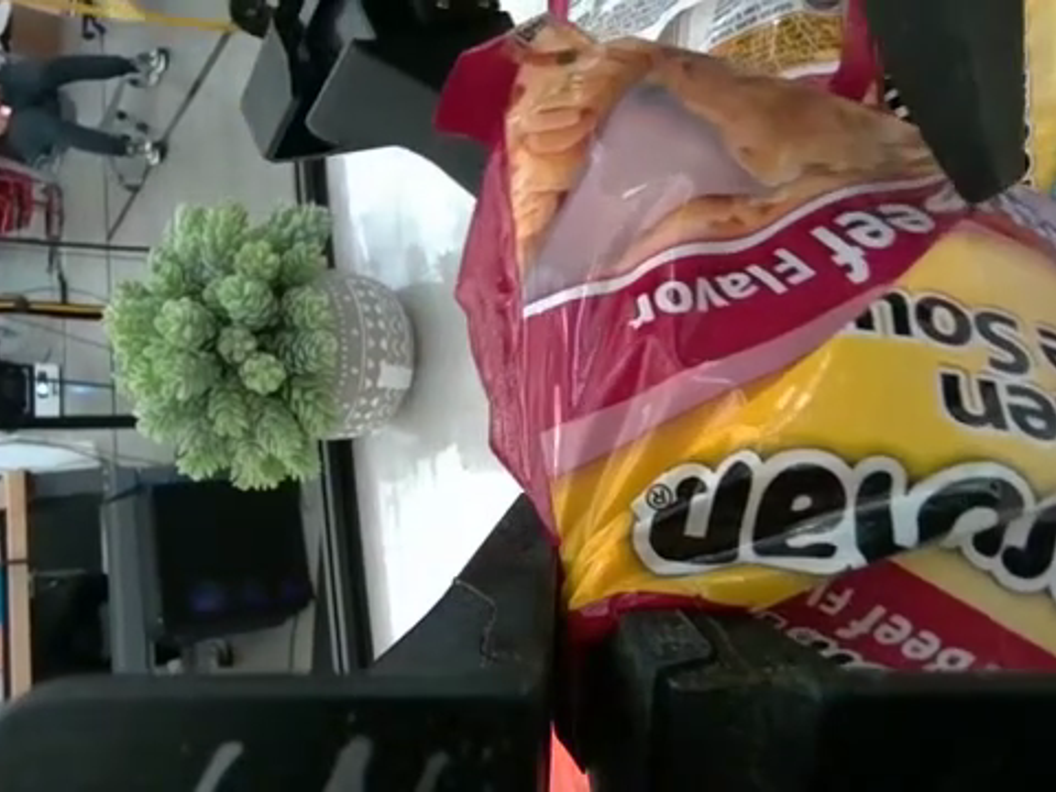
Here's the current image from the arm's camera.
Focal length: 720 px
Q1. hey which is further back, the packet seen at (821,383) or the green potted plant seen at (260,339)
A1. green potted plant

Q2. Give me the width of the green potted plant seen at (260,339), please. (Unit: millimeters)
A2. 119

